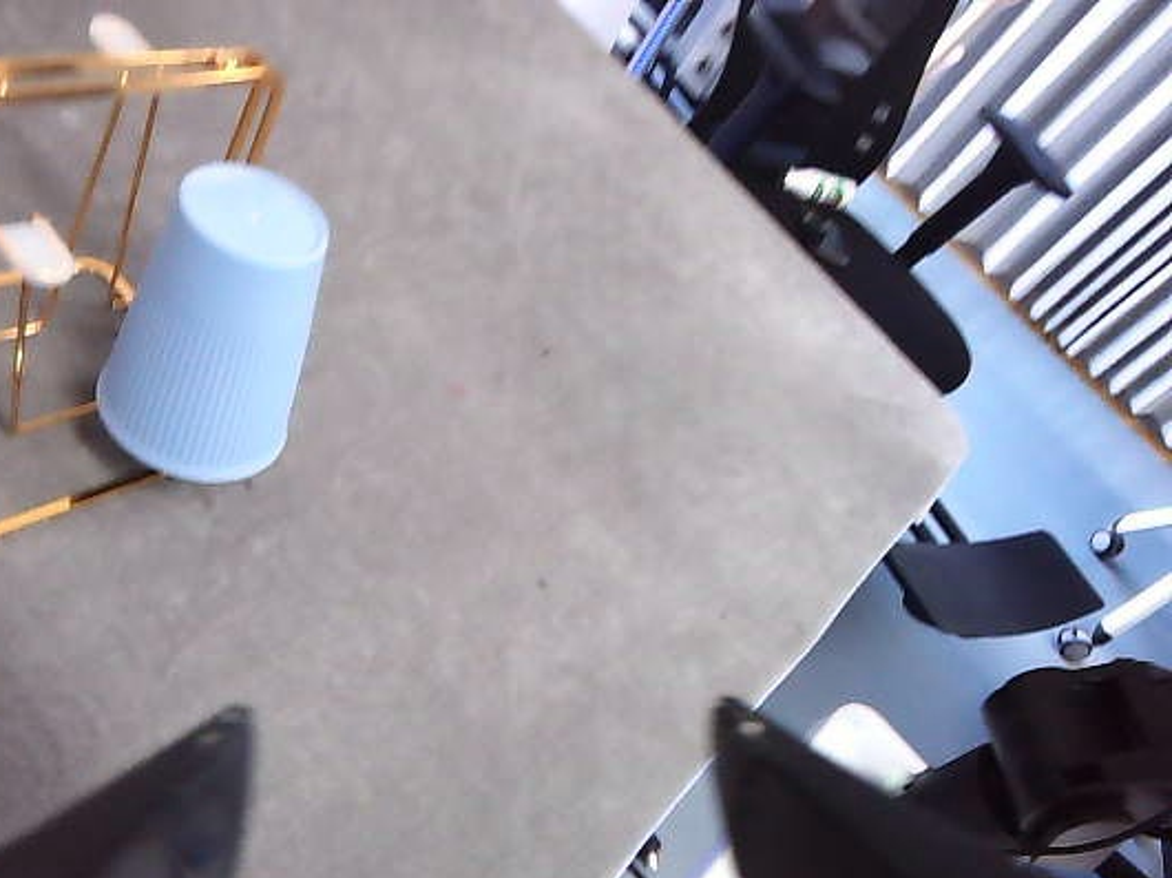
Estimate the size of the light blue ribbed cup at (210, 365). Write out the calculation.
Real span ≈ 12.8 cm
Endpoints: (166, 471), (288, 182)
Span in pixels = √((288 − 166)² + (471 − 182)²) = 314 px
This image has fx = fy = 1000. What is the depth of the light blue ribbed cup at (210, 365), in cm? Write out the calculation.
Distance from the camera = focal length × real span / span in pixels = 1000 × 12.8 / 314 = 40.8 cm
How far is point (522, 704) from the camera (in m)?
0.49
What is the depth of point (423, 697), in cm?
46.9
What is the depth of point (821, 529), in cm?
68.9
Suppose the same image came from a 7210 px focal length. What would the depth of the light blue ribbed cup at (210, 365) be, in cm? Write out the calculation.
Distance from the camera = focal length × real span / span in pixels = 7210 × 12.8 / 314 = 293.9 cm
